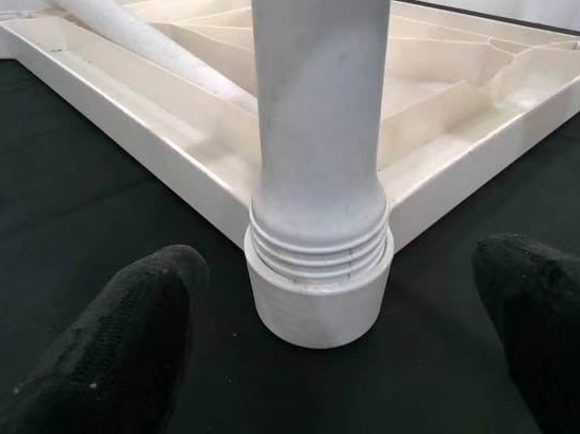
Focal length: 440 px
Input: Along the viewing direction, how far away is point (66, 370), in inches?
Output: 2.3 inches
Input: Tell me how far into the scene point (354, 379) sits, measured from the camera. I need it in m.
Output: 0.150 metres
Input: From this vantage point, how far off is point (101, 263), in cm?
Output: 20.1 centimetres
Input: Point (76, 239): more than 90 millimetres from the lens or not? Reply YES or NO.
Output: YES
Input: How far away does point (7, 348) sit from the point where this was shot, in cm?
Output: 16.8 centimetres
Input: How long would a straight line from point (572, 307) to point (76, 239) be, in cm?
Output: 21.1 centimetres
